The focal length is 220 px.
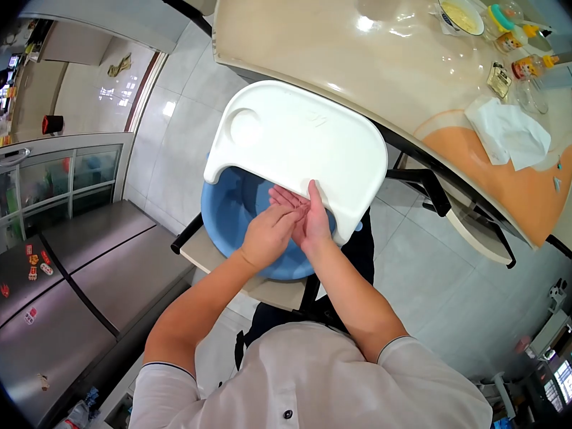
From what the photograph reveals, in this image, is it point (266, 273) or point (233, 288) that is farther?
point (266, 273)

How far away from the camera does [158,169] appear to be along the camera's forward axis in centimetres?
128.4

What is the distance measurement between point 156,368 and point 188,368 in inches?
2.47

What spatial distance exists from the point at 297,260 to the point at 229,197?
0.26 metres

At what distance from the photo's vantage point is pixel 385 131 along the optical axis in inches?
18.97

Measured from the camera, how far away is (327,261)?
0.40m

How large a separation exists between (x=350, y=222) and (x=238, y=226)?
0.30 metres

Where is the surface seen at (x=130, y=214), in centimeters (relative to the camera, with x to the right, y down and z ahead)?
(-121.8, 0.7, 141.2)

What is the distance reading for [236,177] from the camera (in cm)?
59.0

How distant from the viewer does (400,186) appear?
1079 mm

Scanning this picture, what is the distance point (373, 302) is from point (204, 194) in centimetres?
43.7

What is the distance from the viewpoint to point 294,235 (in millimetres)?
453

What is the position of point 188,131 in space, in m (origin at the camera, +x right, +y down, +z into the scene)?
(-0.587, -0.496, 1.157)

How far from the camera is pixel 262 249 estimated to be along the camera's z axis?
0.38 m

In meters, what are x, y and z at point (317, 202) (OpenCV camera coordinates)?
(0.060, -0.023, 0.414)

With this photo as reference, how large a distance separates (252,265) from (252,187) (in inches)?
11.33

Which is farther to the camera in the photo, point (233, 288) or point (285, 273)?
point (285, 273)

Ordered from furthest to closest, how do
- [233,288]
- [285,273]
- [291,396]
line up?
[285,273] → [233,288] → [291,396]

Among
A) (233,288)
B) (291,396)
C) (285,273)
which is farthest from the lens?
(285,273)

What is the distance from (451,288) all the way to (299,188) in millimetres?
1457

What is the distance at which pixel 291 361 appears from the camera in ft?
0.87

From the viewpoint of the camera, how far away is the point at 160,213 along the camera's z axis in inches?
53.80
